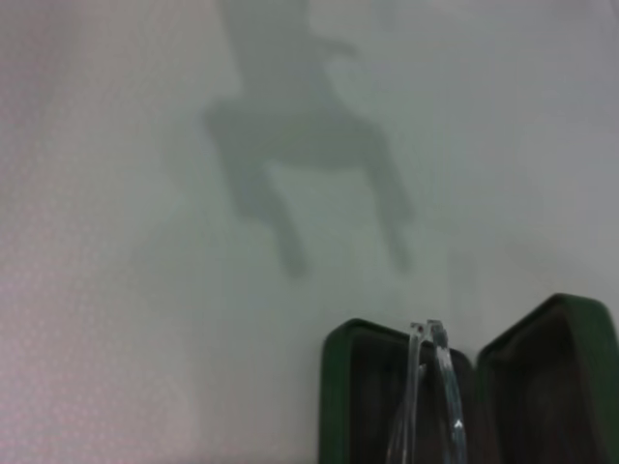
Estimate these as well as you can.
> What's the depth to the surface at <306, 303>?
Around 225 mm.
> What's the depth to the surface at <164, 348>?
Around 186 mm.
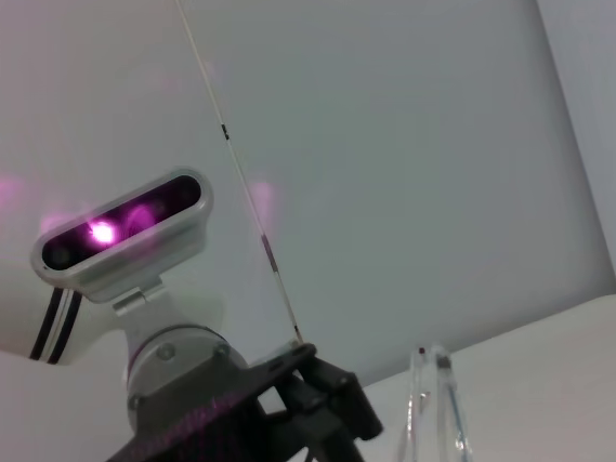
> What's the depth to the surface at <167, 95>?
Around 669 mm.
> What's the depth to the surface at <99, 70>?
Around 656 mm.
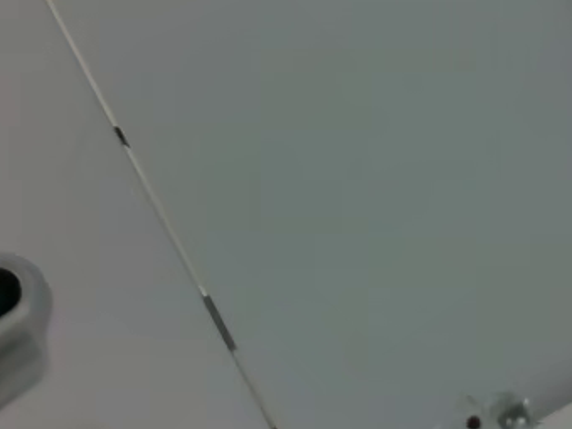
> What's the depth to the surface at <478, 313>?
Around 754 mm.
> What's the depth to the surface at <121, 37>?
Around 696 mm.
